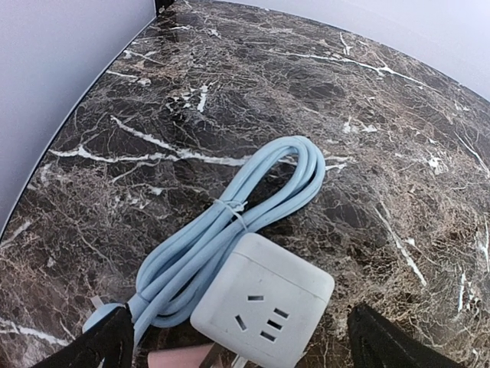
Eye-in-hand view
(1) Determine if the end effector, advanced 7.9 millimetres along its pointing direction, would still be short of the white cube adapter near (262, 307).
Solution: Yes.
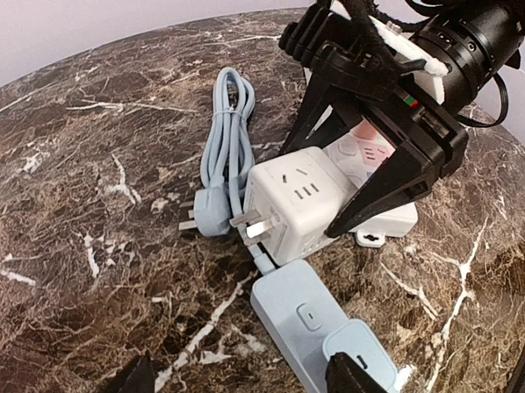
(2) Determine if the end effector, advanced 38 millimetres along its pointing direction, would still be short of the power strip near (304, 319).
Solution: Yes.
